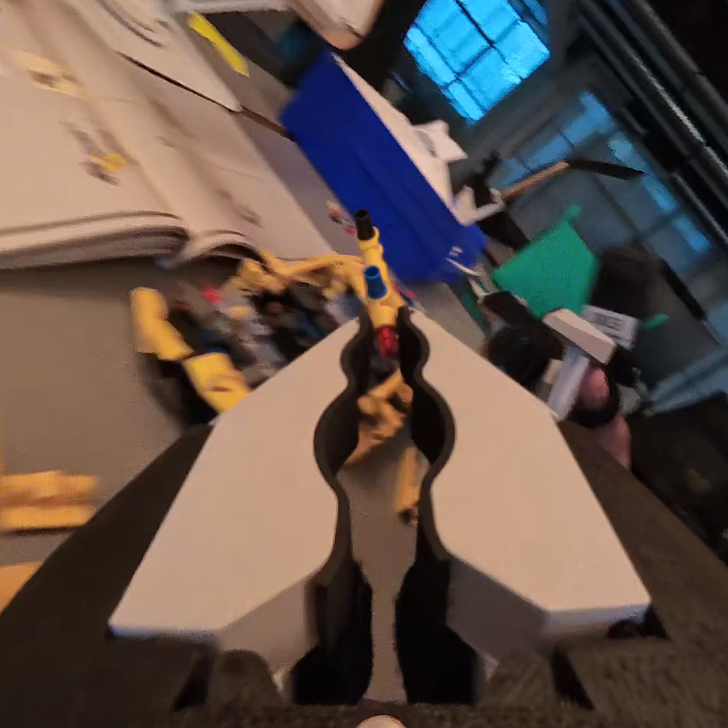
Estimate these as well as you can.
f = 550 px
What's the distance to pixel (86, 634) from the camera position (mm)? 64 mm
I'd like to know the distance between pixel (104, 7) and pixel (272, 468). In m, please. 0.51 m
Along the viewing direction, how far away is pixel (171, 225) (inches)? 10 in
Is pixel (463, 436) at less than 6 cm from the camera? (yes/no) No
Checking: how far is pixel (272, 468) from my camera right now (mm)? 86 mm
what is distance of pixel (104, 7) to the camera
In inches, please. 18 in
